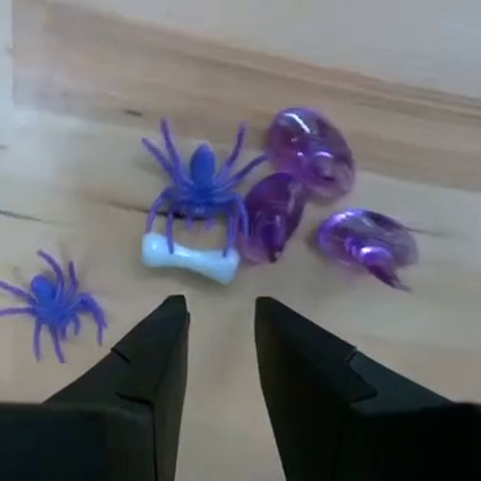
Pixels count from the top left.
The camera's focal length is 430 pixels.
### Verify: TCP axis passes within 2 cm of the small purple trinket at (364, 239). Answer yes or no.
No.

